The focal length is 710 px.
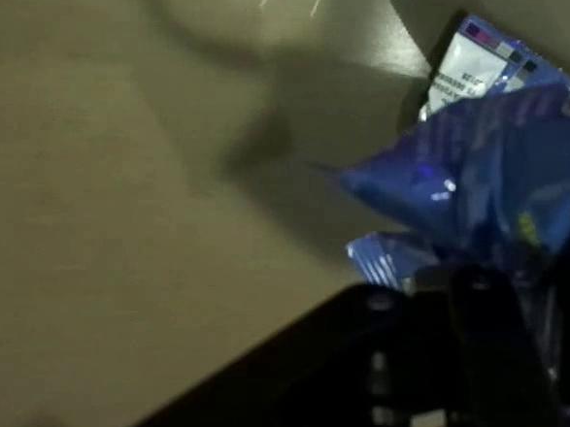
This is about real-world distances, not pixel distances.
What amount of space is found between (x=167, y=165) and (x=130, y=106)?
0.103 feet

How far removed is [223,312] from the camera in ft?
1.225

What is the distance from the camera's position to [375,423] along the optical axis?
0.123m

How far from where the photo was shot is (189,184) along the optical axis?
13.25 inches

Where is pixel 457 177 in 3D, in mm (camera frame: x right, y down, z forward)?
(35, -7, 142)

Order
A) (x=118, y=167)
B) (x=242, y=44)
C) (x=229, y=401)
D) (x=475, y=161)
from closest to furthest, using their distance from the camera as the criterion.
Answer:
(x=229, y=401), (x=475, y=161), (x=242, y=44), (x=118, y=167)

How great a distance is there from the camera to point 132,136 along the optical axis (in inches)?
12.92

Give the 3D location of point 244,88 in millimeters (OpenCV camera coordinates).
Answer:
(-17, -53, 307)

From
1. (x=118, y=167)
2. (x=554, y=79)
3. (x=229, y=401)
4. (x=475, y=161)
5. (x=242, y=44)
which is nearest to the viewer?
(x=229, y=401)

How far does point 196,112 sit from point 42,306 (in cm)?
14.6

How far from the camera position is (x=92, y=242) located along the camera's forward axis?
36.3 cm

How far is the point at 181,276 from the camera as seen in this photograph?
366 millimetres

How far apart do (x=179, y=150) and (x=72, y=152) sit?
5.0 centimetres

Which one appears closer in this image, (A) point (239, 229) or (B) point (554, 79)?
(B) point (554, 79)

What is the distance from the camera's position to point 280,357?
0.107 meters

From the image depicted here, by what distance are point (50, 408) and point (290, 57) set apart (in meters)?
0.258

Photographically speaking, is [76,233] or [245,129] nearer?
[245,129]

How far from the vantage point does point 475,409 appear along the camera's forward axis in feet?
0.283

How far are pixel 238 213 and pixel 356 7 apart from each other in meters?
0.113

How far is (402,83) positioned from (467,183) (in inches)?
6.38

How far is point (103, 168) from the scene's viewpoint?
0.340 meters

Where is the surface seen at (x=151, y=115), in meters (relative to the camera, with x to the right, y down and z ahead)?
(-0.058, -0.043, 0.321)
